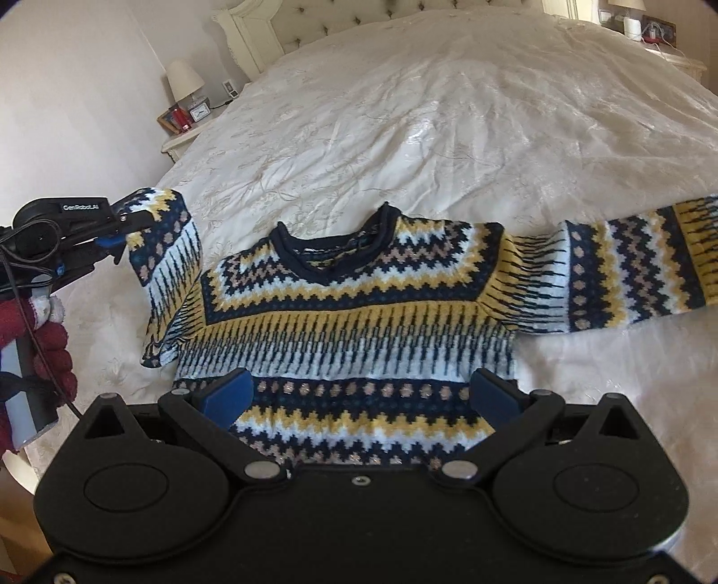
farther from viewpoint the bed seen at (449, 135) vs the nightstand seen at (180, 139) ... nightstand
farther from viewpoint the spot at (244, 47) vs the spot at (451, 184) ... spot at (244, 47)
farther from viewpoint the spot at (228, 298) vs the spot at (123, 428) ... spot at (228, 298)
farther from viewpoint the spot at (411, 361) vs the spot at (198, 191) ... spot at (198, 191)
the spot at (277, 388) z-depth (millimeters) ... 324
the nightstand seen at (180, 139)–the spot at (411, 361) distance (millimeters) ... 1854
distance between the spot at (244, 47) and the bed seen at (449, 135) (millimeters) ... 1552
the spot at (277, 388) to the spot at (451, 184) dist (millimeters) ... 337
